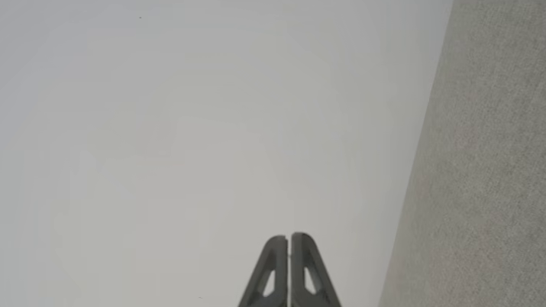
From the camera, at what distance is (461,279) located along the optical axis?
0.274 m

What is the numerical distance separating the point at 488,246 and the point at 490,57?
13.2 cm

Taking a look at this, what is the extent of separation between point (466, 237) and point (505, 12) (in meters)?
0.158

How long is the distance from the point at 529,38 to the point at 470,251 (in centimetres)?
14.6

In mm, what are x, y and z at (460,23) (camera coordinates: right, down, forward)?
(162, -112, 328)

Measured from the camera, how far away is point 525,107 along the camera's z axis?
21.9 centimetres

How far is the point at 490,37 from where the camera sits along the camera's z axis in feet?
0.890

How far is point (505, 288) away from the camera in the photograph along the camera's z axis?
21.9 centimetres

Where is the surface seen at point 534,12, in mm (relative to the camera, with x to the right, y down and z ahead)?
(153, -83, 220)

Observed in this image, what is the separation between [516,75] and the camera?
0.760ft

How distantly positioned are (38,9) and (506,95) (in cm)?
52.1

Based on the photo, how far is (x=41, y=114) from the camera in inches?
20.78

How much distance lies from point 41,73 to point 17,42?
0.045m

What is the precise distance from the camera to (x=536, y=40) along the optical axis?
0.215m

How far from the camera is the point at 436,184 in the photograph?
342 mm

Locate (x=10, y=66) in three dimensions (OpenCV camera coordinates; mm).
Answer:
(-340, -113, 503)

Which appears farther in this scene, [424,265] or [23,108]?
[23,108]

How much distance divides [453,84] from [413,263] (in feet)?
0.599

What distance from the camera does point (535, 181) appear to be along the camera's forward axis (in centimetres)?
20.2
